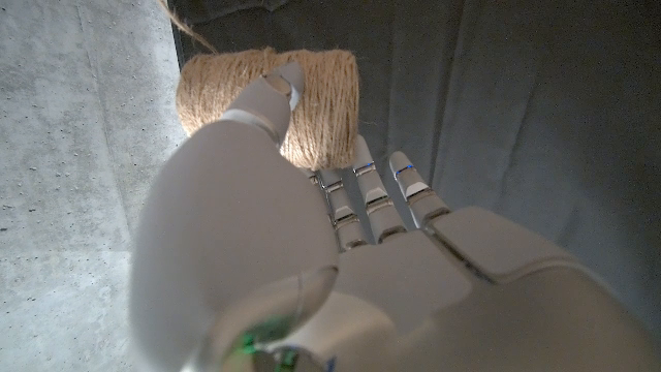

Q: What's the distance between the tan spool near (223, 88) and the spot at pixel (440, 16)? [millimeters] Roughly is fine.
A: 382 millimeters.
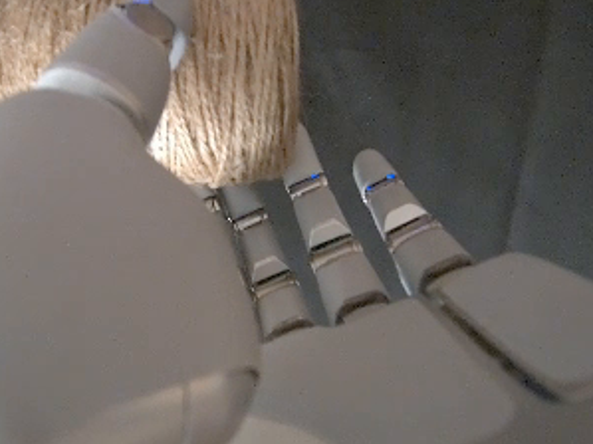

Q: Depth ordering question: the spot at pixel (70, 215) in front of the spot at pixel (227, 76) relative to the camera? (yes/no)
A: Yes.
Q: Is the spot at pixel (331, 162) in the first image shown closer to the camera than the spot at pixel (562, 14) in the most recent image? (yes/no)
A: Yes.
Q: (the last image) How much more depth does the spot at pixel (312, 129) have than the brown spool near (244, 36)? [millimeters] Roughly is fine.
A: 347 millimeters.
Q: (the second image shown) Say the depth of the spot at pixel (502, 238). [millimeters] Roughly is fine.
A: 375 millimeters.
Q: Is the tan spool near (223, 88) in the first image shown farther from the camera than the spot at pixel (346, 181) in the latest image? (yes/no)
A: No.
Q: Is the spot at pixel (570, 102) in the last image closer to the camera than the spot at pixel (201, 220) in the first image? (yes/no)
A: No.
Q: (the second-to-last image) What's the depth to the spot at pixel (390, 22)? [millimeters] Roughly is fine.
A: 390 millimeters.
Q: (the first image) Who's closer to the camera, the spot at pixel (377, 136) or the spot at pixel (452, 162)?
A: The spot at pixel (452, 162).
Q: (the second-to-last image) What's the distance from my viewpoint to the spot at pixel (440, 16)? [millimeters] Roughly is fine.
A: 353 millimeters.
